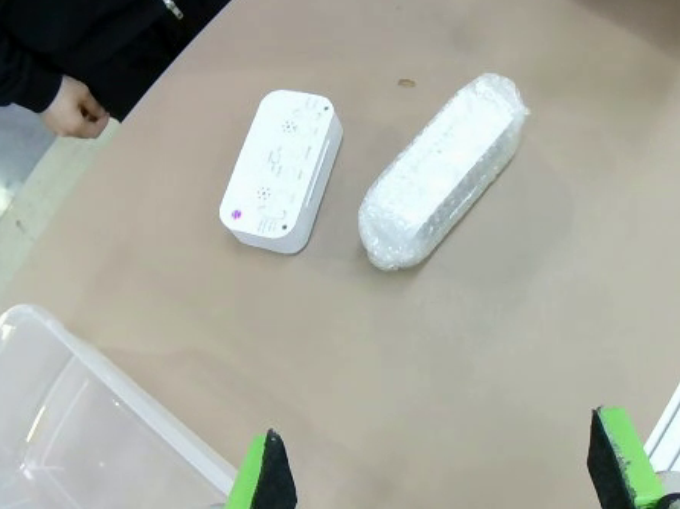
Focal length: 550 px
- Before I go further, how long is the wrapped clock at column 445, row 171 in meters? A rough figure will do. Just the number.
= 0.18
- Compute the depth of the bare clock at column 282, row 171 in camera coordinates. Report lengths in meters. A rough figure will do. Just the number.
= 0.45
